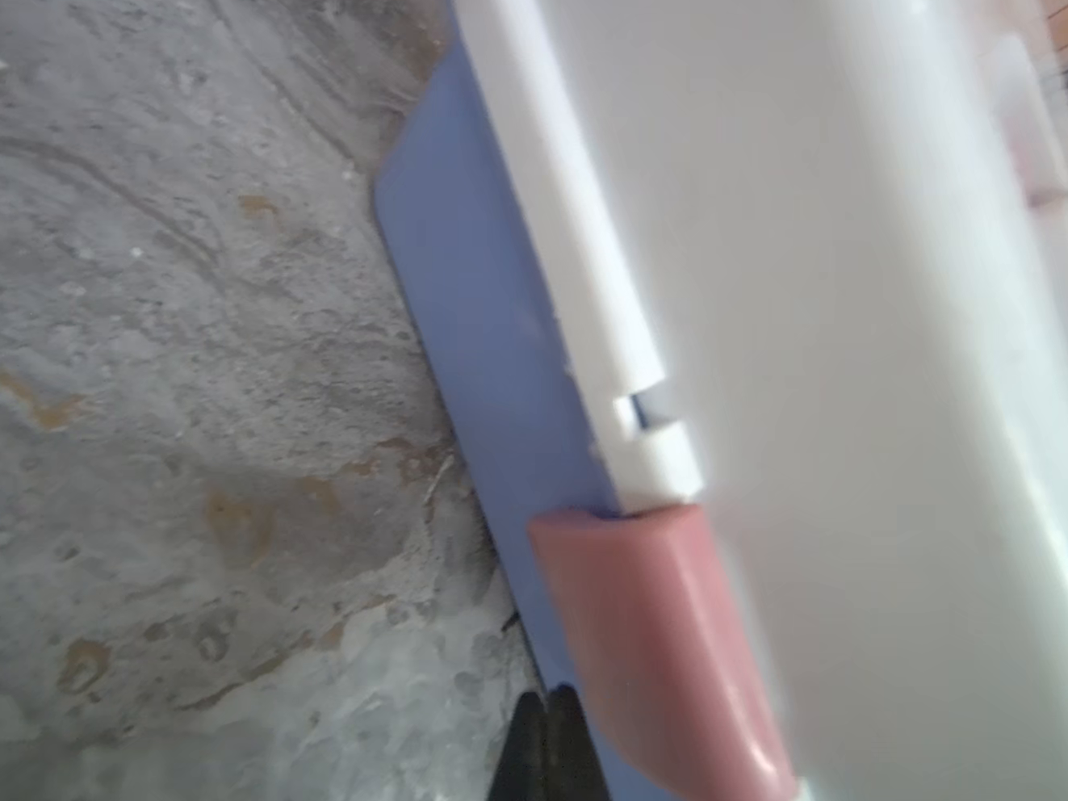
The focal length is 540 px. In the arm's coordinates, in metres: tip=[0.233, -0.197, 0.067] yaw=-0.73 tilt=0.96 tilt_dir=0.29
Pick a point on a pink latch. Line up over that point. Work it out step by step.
Pink latch: at (659, 647)
Spot straight below the gripper: (404, 683)
Error right in the picture ≈ 0.011 m
Error up in the picture ≈ 0.012 m
Picture right, in the arm's axes = (cos(yaw), sin(yaw)) = (cos(-0.73), sin(-0.73)) = (0.745, -0.667)
Picture up, in the arm's axes = (-sin(yaw), cos(yaw)) = (0.667, 0.745)
Move = error right × picture right + error up × picture up = 0.011 × (0.745, -0.667) + 0.012 × (0.667, 0.745) = (0.016, 0.002) m
Goal = tip + move = (0.233, -0.197) + (0.016, 0.002) = (0.249, -0.195) m
Distance to move = √(0.016² + 0.002²) = 0.016 m
Lined up before moving (within 0.02 m)? 0.016 < 0.02, so yes
